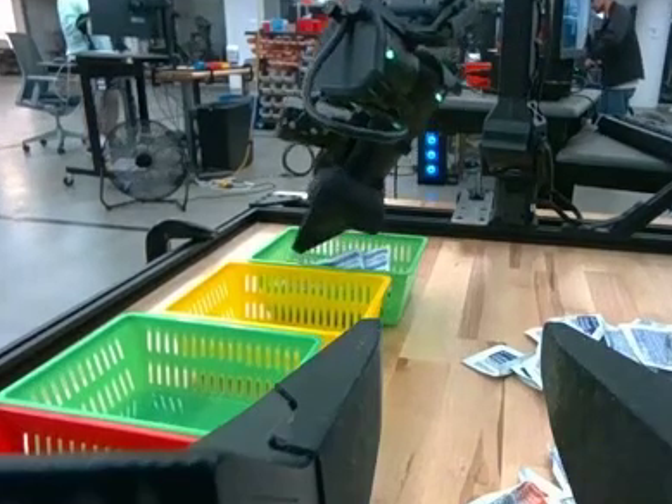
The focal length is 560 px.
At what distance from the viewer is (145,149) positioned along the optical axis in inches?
148.46

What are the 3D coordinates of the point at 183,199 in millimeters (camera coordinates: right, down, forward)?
(-955, -339, 3758)

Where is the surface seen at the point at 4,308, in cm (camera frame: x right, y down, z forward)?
(-130.2, 22.2, 242.3)

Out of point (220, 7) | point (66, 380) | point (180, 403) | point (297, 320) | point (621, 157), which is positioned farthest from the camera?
point (220, 7)

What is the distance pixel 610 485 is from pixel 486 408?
0.34m

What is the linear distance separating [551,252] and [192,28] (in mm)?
4631

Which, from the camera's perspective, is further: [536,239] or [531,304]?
[536,239]

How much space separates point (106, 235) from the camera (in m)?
3.24

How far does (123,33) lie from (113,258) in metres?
1.61

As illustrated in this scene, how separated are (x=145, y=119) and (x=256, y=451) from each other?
156.34 inches

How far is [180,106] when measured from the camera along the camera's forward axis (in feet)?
13.67

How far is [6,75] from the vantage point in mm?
5526

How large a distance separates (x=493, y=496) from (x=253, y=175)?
13.171ft

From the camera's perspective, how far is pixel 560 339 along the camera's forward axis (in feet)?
0.30

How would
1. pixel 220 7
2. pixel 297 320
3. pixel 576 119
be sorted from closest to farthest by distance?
pixel 297 320
pixel 576 119
pixel 220 7

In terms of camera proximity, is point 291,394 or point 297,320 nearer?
point 291,394

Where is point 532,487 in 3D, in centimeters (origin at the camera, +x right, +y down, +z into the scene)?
(11.5, 13.8, 31.5)

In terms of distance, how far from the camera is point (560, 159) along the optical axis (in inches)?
40.11

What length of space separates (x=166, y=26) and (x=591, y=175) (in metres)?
3.57

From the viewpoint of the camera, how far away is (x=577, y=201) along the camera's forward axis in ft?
3.36

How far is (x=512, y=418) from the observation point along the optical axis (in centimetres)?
38.1

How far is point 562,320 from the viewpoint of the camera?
516 millimetres

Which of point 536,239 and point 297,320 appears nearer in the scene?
point 297,320
